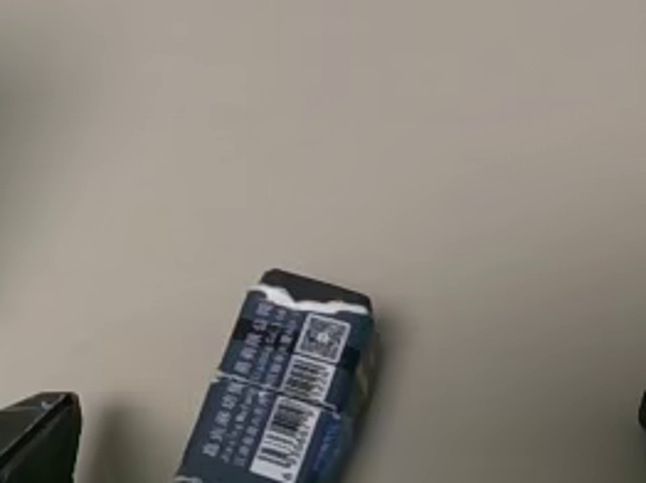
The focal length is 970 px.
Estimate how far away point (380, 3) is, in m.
0.149
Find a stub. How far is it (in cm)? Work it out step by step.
Pixel: (269, 444)
Opposite edges: (196, 429), (337, 479)
Span in the image = sqrt((337 - 196)^2 + (479 - 429)^2) = 150 px
True span: about 1.8 cm
Depth = focal length * true span / span in the image = 970 * 1.8 / 150 = 11.6 cm
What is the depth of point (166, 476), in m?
0.127
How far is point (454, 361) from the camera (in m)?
0.126
